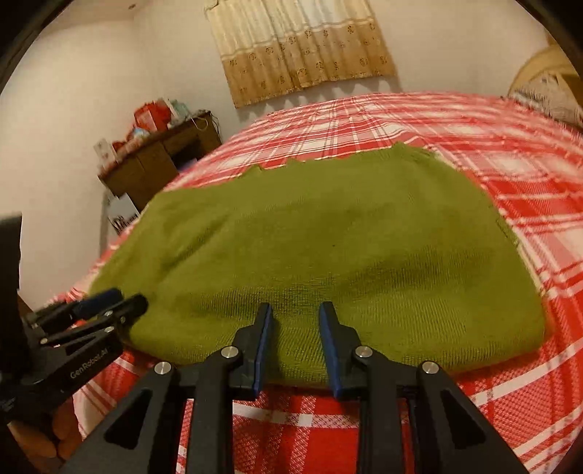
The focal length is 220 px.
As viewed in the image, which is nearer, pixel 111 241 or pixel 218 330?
pixel 218 330

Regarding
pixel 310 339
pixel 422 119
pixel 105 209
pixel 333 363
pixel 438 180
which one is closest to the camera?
pixel 333 363

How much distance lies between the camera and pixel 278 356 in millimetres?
98

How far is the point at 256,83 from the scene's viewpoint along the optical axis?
5.375 ft

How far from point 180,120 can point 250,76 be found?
804mm

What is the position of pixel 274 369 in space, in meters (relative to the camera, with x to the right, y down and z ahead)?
(-0.009, 0.056, 0.095)

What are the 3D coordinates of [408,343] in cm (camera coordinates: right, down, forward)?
(5.1, 4.1, 8.4)

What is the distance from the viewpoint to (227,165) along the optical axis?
0.432 meters

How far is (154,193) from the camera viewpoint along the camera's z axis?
135.9cm

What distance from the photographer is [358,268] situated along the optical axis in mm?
115

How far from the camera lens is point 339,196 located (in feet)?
0.532

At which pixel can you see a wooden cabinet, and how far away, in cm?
[160,164], 138.0 cm

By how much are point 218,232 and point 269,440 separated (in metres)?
0.151

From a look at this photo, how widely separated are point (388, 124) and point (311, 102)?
177.8 centimetres

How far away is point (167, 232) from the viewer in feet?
0.670

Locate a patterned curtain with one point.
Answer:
(302, 47)

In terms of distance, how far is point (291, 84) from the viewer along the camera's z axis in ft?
5.269

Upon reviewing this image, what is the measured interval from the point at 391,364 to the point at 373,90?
2.211 meters

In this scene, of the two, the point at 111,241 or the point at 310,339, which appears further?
the point at 111,241
